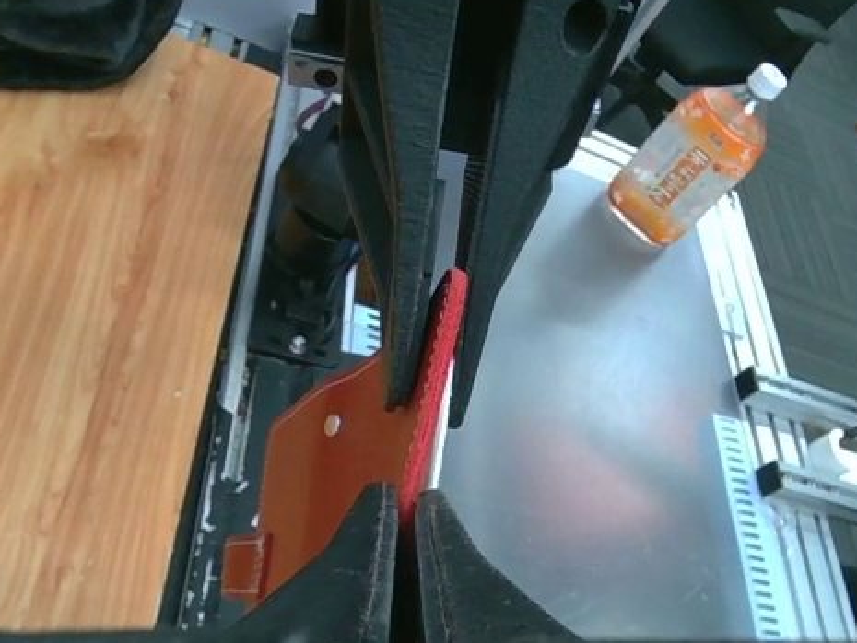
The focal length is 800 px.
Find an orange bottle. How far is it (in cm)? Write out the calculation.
Position in the image: (699, 151)
Endpoints: (627, 224), (779, 71)
Size in pixels = √((779 - 627)² + (224 - 71)²) = 216 px
Actual size ≈ 20.2 cm
Distance = focal length × actual size / size in pixels = 800 × 20.2 / 216 = 74.8 cm
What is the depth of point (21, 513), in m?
0.462
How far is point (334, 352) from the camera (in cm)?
61.1
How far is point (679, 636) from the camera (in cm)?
62.6
